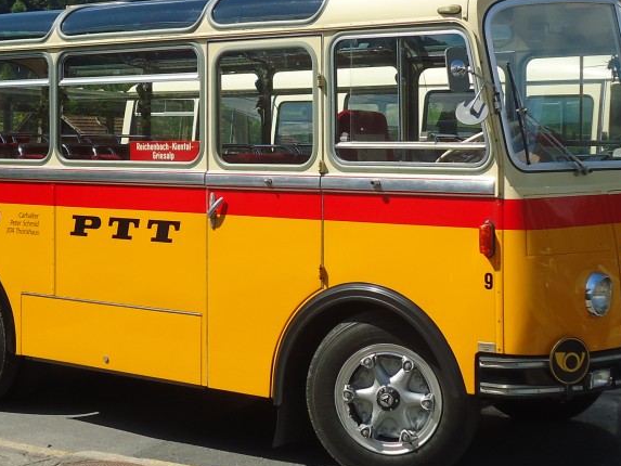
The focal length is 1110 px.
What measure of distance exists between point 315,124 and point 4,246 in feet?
10.2

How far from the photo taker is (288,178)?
7032 mm

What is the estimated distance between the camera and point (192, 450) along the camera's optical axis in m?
7.75

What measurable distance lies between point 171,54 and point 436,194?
7.74 ft

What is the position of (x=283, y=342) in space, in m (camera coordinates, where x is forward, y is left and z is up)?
(7.02, 0.17, -0.68)

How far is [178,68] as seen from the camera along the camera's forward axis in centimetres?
766

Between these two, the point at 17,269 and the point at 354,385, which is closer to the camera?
the point at 354,385

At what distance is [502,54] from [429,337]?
167cm

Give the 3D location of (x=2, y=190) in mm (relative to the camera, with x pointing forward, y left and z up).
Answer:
(8716, 2418, 337)

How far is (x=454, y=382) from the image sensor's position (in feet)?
20.9

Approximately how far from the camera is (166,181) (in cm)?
766

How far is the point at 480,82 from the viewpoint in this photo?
6.25 meters

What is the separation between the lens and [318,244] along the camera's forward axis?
6.89 meters

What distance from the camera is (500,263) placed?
618 cm

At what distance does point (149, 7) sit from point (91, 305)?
2201 millimetres

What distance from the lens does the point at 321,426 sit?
686cm

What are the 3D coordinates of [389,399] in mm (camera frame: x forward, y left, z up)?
(6662, -465, -975)

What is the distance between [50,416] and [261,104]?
325cm

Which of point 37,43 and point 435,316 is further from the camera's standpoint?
point 37,43

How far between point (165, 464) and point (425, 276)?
2.19 meters
